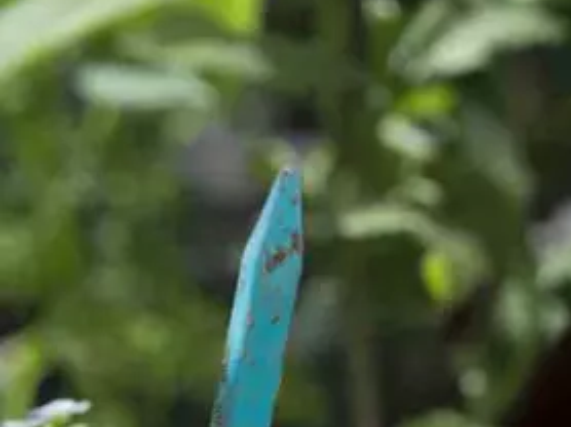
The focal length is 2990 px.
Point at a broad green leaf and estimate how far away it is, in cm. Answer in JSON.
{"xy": [475, 40], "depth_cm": 61.1}
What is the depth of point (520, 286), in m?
0.655
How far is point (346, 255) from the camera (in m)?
0.643
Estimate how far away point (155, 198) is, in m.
0.737
